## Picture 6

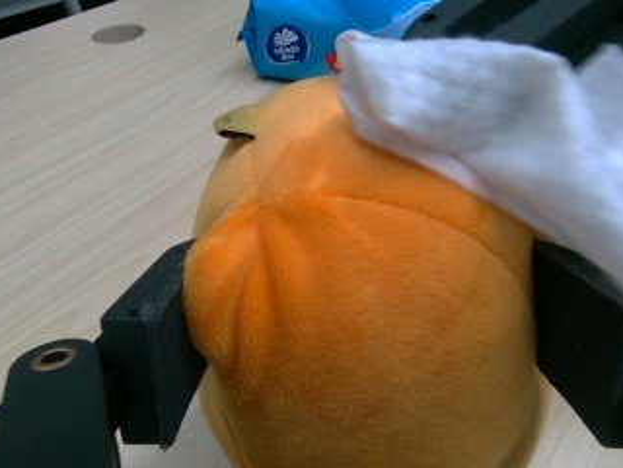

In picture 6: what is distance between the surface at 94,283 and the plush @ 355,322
18.2 centimetres
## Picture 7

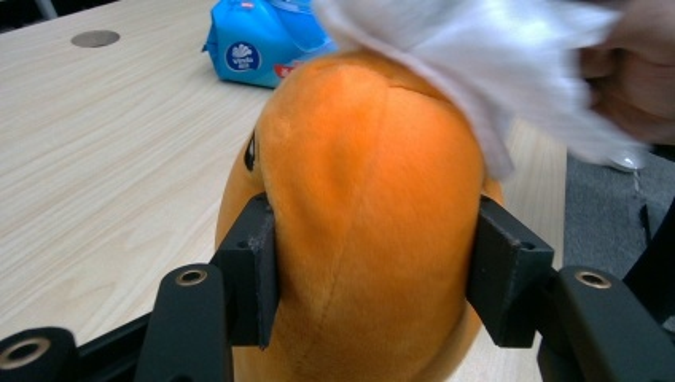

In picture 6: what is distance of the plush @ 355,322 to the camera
6.6 centimetres
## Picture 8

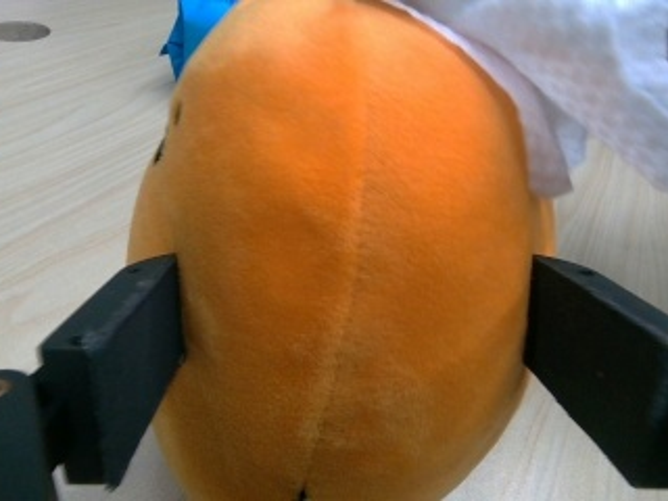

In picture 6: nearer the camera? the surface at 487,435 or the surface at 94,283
the surface at 487,435
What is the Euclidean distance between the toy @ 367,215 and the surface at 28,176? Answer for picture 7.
28.4 centimetres
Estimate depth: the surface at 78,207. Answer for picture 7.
22.9 centimetres
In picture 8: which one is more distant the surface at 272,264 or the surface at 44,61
the surface at 44,61
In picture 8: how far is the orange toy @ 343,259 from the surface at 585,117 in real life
5.8 centimetres
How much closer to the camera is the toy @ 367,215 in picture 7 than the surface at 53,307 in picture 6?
12.5 centimetres
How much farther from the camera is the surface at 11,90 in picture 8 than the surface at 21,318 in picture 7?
11.9 centimetres
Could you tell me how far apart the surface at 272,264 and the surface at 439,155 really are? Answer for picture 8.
3.2 centimetres
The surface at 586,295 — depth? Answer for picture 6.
6.6 centimetres
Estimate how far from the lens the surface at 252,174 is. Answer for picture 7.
9.8 centimetres
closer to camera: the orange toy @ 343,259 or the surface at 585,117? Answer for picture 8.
the orange toy @ 343,259
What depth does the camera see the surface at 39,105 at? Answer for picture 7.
30.2 centimetres
